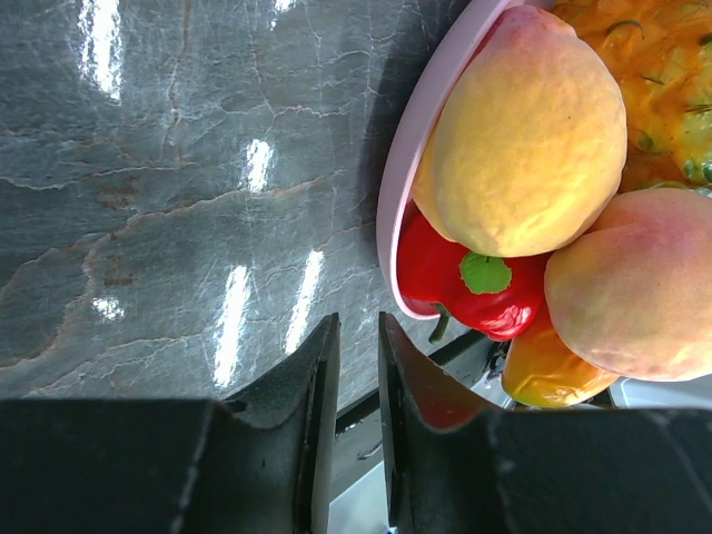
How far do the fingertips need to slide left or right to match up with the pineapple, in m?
right 0.112 m
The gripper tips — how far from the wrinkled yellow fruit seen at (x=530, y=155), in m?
around 0.077 m
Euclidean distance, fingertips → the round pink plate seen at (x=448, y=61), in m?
around 0.091 m
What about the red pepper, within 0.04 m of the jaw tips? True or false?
false
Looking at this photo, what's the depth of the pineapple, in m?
around 0.163 m
